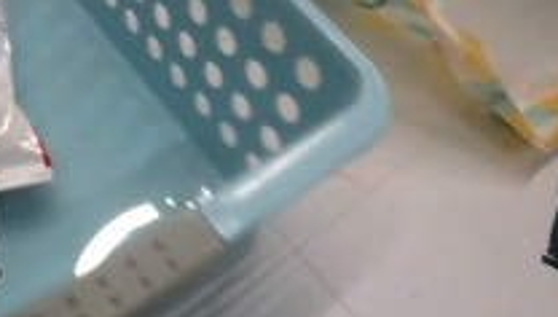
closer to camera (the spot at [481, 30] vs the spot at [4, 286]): the spot at [4, 286]
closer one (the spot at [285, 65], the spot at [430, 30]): the spot at [285, 65]
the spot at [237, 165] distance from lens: 0.207 m
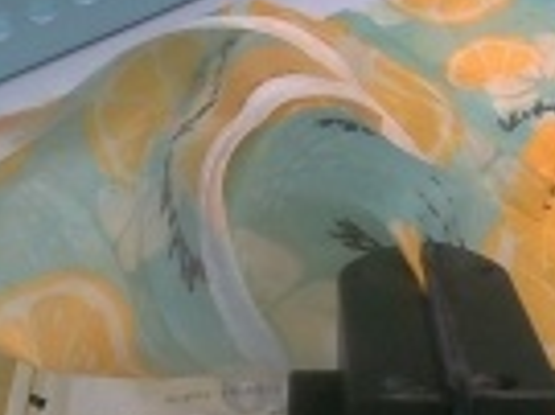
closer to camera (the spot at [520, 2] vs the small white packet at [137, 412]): the small white packet at [137, 412]
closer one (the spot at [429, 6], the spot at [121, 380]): the spot at [121, 380]
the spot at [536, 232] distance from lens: 0.244 m
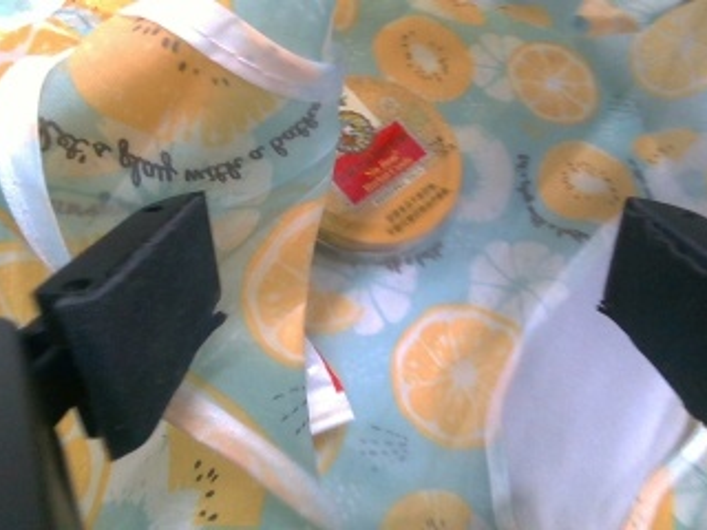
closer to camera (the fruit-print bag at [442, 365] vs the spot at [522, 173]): the fruit-print bag at [442, 365]
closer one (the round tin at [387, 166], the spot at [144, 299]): the spot at [144, 299]
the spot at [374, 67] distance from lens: 0.217 m
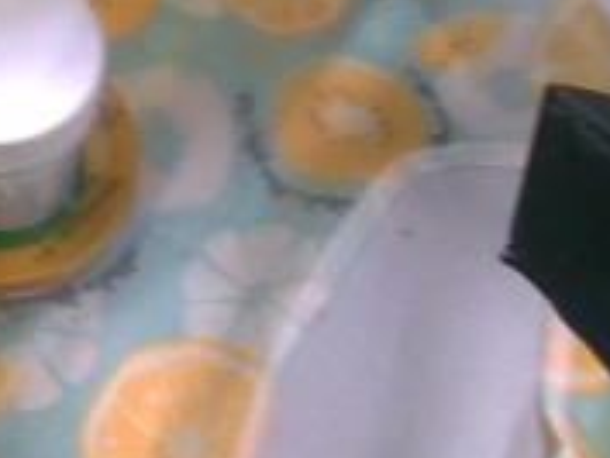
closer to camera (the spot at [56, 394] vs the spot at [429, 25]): the spot at [56, 394]
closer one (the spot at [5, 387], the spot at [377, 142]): the spot at [5, 387]
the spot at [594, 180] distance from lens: 0.090 m
